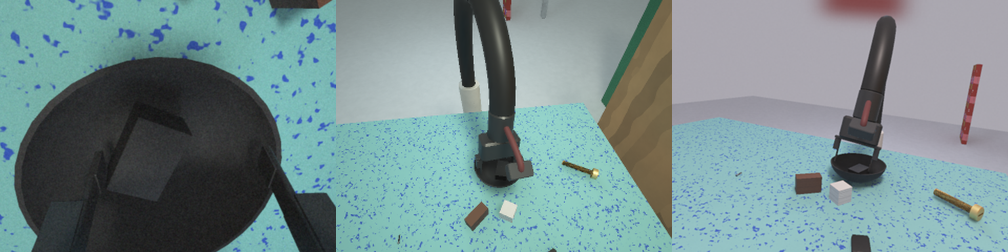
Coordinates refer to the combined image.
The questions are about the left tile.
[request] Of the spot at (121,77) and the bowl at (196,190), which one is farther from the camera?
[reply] The bowl at (196,190).
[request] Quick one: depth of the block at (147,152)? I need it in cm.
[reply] Around 13.0cm.
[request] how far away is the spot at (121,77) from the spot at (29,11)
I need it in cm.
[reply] Around 5.7cm.
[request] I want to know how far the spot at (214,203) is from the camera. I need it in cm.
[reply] Around 17.4cm.
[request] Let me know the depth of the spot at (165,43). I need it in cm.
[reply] Around 13.5cm.
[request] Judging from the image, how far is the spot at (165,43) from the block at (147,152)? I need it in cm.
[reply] Around 6.3cm.
